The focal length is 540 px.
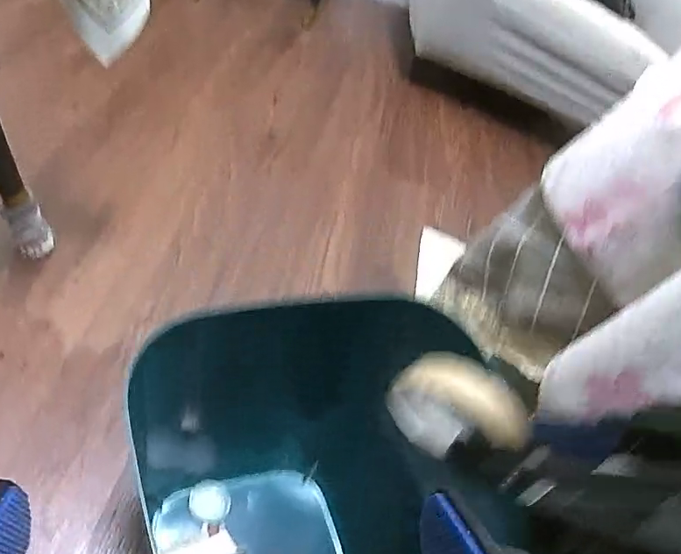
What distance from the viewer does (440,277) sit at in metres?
0.79

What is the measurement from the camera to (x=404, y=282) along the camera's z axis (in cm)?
75.7

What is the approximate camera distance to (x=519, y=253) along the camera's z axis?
1.225 ft

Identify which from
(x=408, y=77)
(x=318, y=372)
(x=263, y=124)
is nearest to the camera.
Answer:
(x=318, y=372)

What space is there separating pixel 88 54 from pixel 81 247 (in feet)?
1.72

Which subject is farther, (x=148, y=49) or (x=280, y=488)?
(x=148, y=49)

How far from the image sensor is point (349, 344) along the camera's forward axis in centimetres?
36.1

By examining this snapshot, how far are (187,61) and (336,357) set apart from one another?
2.700ft

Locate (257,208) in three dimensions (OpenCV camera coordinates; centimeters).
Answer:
(-11.6, -9.9, 76.0)

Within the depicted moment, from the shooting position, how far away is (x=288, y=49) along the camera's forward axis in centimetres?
111.8

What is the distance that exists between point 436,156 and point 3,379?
82.1 centimetres

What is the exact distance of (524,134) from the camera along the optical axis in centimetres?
120.7

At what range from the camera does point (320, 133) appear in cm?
92.9

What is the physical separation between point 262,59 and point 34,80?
46.0cm

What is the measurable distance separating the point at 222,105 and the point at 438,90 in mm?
546

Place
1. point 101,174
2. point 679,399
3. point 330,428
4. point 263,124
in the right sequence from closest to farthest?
point 679,399 < point 330,428 < point 101,174 < point 263,124

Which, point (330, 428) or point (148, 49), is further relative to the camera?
point (148, 49)

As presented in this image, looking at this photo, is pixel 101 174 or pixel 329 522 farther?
pixel 101 174

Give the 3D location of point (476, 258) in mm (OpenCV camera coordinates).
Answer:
(109, -17, 424)

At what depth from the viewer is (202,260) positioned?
0.67 metres

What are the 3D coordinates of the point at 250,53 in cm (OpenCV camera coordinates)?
(-16.9, -47.4, 106.0)

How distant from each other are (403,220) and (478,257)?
1.403 ft

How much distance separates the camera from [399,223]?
2.737 ft
